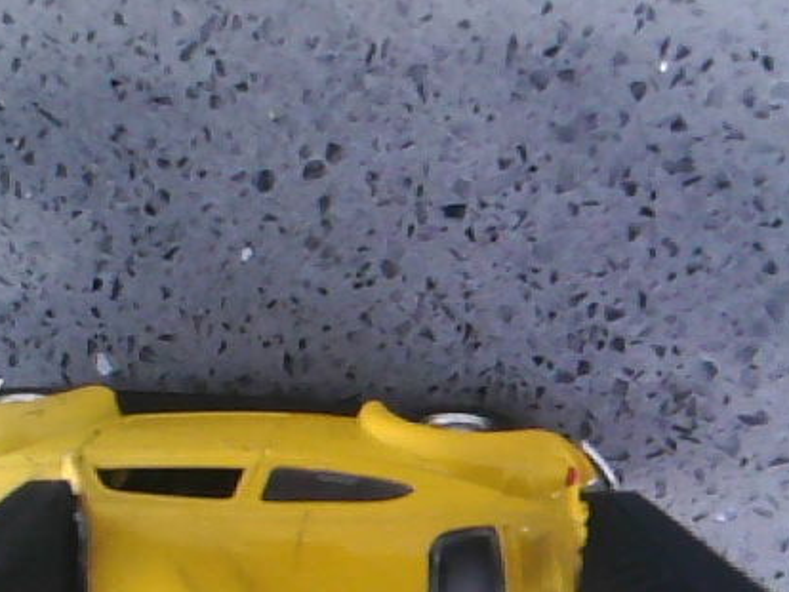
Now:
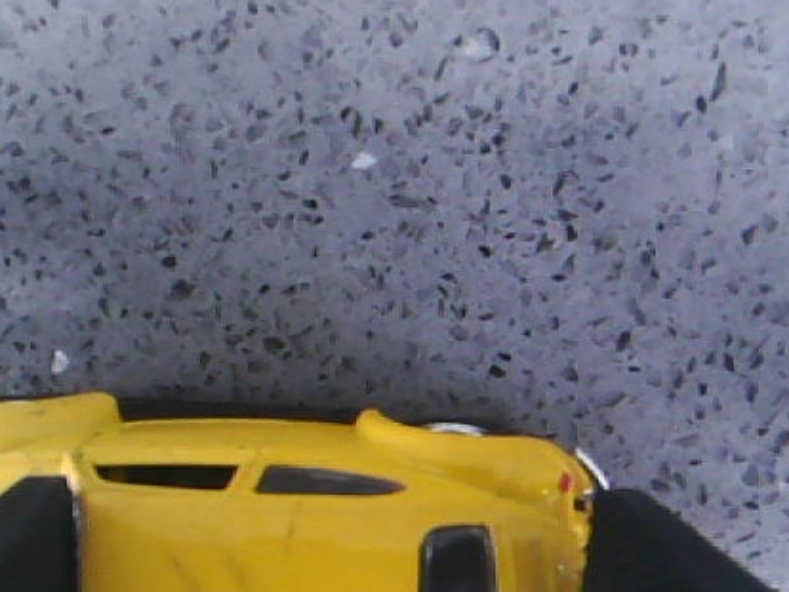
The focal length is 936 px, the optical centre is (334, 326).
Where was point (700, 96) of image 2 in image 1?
out of view
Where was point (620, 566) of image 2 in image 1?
on the gripper
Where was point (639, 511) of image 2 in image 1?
on the gripper
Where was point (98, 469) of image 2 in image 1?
moved
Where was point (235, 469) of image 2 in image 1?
moved
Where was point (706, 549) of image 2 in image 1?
on the gripper
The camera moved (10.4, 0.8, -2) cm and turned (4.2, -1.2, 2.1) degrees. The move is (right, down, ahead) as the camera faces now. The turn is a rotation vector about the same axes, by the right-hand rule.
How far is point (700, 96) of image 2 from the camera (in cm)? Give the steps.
In image 1: out of view, so can't triangulate
Estimated depth: about 13.4 cm
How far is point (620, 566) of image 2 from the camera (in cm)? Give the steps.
In image 1: it moves with the camera, so can't triangulate
Estimated depth: about 10.6 cm
